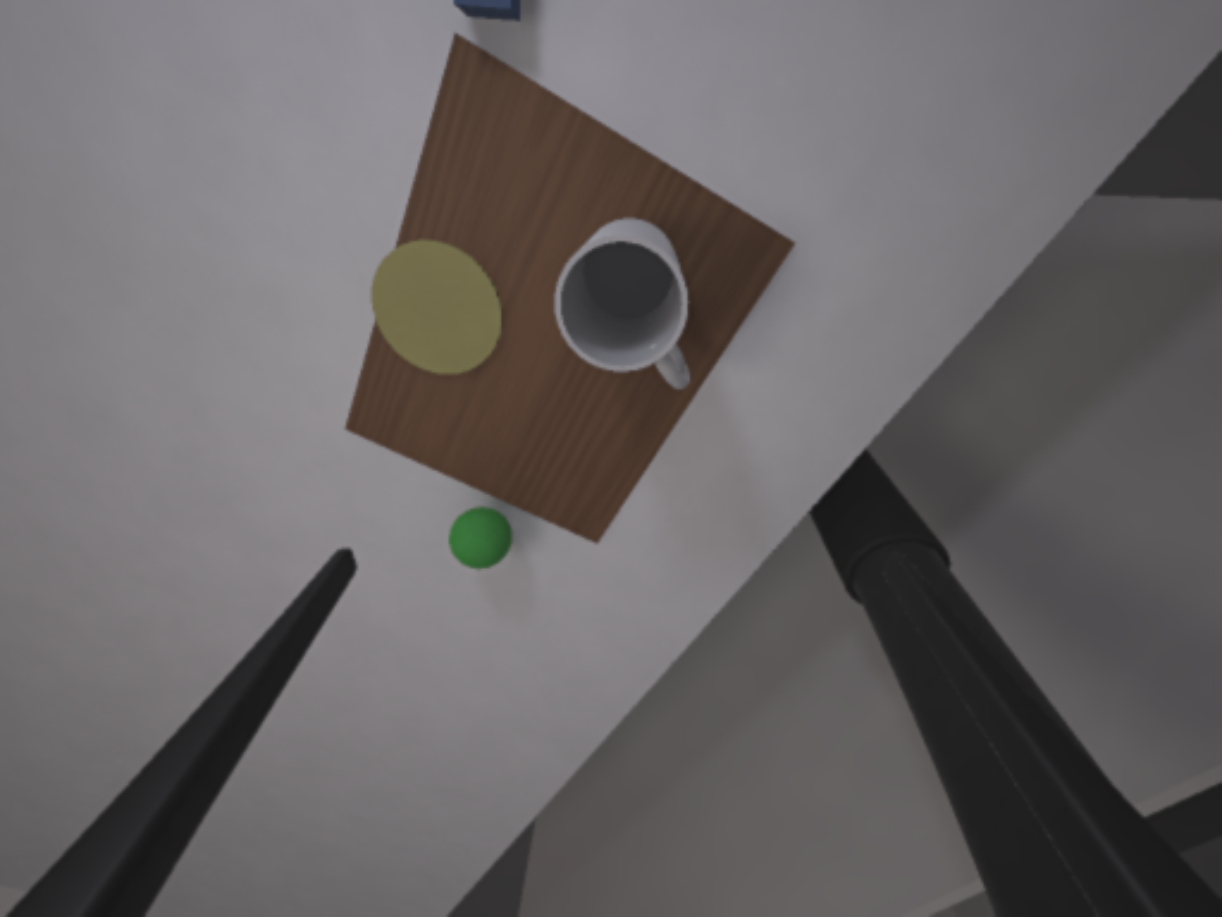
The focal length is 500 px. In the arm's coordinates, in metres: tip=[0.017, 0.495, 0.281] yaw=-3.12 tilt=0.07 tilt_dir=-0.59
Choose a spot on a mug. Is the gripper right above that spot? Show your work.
Mug: at (626, 302)
Where the gripper would land: (641, 284)
Offset right in the image ≈ -0.010 m
Offset up in the image ≈ -0.013 m
Image right, in the arm's axes = (cos(yaw), sin(yaw)) = (cos(-3.12), sin(-3.12)) = (-1.000, -0.022)
Image up, in the arm's axes = (-sin(yaw), cos(yaw)) = (0.022, -1.000)
Move = offset right × image right + offset up × image up = -0.010 × (-1.000, -0.022) + (-0.013) × (0.022, -1.000) = (0.010, 0.013) m
Target = tip + move = (0.017, 0.495) + (0.010, 0.013) = (0.027, 0.508) m
Length of the move = √(0.010² + 0.013²) = 0.016 m
Lined up (within 0.02 m)? 0.016 < 0.02, so yes
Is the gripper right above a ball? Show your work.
Ball: at (480, 538)
Where the gripper would land: (641, 284)
Offset right in the image ≈ -0.128 m
Offset up in the image ≈ -0.199 m
Image right, in the arm's axes = (cos(yaw), sin(yaw)) = (cos(-3.12), sin(-3.12)) = (-1.000, -0.022)
Image up, in the arm's axes = (-sin(yaw), cos(yaw)) = (0.022, -1.000)
Move = offset right × image right + offset up × image up = -0.128 × (-1.000, -0.022) + (-0.199) × (0.022, -1.000) = (0.124, 0.202) m
Target = tip + move = (0.017, 0.495) + (0.124, 0.202) = (0.141, 0.697) m
Length of the move = √(0.124² + 0.202²) = 0.237 m
Lined up (within 0.02 m)? 0.237 ≥ 0.02, so no
